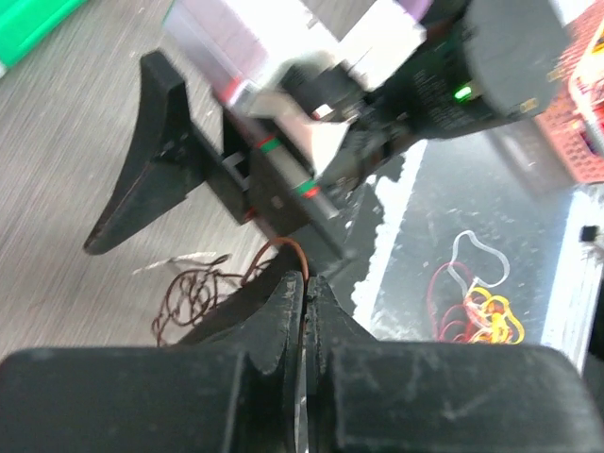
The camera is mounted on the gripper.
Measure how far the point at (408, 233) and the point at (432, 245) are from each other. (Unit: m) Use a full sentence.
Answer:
Taking depth into account, the point at (408, 233) and the point at (432, 245) are 0.045m apart.
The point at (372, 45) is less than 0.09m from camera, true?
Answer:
No
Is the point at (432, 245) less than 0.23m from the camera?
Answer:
No
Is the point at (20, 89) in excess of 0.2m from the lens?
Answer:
Yes
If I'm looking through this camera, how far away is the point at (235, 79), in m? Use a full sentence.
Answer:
The picture puts the point at (235, 79) at a depth of 0.116m.
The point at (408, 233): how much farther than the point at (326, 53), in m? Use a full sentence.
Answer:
The front-to-back separation from the point at (326, 53) back to the point at (408, 233) is 0.412m.
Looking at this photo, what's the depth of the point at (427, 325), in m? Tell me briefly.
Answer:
From the lens, the point at (427, 325) is about 0.533m away.
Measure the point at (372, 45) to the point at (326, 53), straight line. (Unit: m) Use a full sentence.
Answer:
Going straight from the point at (372, 45) to the point at (326, 53) covers 0.019m.
